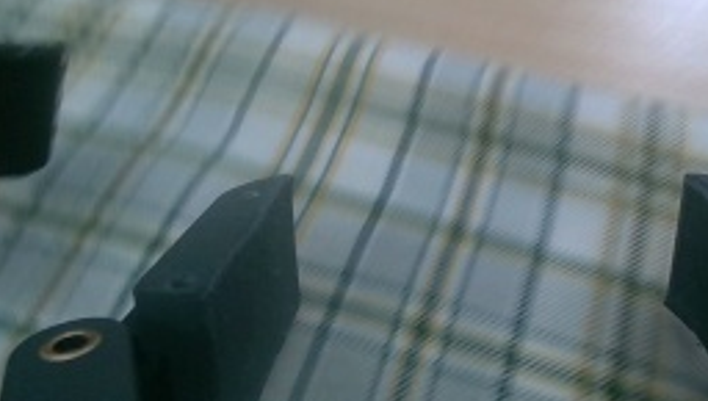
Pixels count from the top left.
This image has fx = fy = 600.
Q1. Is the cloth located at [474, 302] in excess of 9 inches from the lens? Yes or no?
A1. no

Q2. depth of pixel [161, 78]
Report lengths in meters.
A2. 0.157 meters

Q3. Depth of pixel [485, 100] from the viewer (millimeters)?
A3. 133 millimeters

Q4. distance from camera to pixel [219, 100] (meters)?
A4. 0.149 meters

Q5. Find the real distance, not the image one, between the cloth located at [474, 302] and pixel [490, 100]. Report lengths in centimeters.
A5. 4.7 centimeters

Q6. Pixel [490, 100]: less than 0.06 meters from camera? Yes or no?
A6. no

